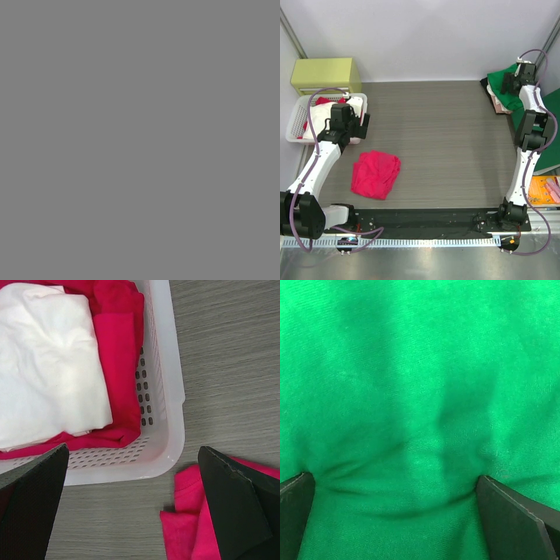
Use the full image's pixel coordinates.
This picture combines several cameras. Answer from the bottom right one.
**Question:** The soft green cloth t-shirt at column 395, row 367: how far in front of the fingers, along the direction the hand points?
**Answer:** about 27mm

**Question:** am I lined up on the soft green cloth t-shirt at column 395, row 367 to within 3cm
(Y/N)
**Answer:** N

